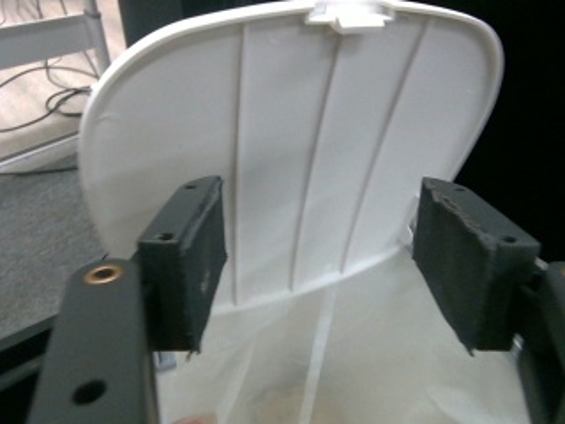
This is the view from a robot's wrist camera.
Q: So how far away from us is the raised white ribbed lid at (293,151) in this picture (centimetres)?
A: Approximately 14.7 cm
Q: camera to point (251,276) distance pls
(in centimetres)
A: Approximately 19.3 cm
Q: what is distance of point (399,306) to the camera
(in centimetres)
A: Approximately 23.4 cm
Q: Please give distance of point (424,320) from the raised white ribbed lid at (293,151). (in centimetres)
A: Approximately 14.7 cm
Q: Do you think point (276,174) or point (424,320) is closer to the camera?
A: Point (276,174)
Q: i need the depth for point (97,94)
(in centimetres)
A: Approximately 10.4 cm
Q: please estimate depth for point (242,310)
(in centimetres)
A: Approximately 20.5 cm
